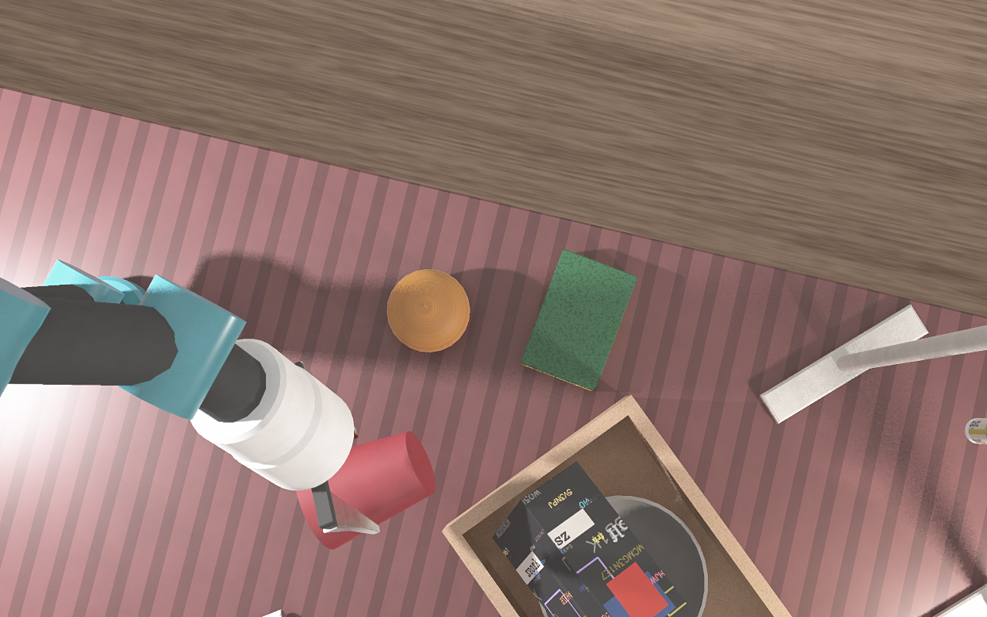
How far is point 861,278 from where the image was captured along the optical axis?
192.1cm

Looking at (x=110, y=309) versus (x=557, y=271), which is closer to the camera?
(x=110, y=309)

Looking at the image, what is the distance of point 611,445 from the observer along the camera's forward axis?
1.192 metres

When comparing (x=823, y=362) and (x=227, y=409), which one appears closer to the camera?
(x=227, y=409)

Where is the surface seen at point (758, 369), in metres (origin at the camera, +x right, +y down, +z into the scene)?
(0.243, 0.056, 1.198)

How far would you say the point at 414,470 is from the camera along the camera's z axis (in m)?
0.988

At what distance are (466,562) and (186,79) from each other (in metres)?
1.114

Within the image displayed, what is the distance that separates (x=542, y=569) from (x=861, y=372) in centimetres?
35.4

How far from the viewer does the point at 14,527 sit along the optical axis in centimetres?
120.0

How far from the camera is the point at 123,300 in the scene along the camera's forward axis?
1181mm

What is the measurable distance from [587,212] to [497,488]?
830 millimetres

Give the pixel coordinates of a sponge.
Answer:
(578,320)

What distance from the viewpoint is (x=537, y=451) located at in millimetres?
1196

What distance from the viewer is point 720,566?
3.871ft

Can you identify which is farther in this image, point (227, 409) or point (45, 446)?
point (45, 446)

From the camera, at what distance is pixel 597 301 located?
1.179 m

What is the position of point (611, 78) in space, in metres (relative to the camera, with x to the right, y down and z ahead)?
(0.177, -0.344, 1.956)

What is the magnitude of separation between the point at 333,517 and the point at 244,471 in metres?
0.321
